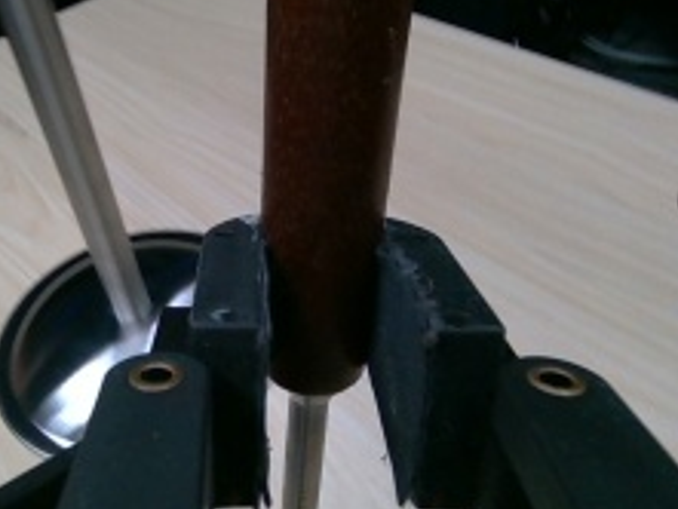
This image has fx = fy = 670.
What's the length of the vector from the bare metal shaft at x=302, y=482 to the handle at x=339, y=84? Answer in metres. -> 0.080 metres.
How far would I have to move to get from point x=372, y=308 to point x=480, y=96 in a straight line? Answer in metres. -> 0.407 metres.
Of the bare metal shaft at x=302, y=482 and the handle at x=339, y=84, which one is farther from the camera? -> The bare metal shaft.
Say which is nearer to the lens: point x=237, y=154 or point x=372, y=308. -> Point x=372, y=308.
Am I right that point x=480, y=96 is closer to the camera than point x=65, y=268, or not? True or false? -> False.
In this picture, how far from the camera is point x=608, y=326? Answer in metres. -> 0.338 metres.
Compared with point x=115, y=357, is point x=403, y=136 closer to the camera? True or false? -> False.
